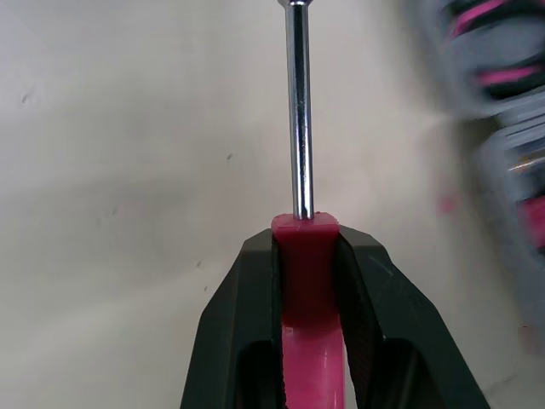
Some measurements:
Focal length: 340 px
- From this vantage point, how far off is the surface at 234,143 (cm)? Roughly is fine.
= 14
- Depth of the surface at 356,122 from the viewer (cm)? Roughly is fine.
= 15
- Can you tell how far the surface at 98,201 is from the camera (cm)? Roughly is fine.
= 13
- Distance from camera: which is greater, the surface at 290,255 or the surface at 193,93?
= surface at 193,93
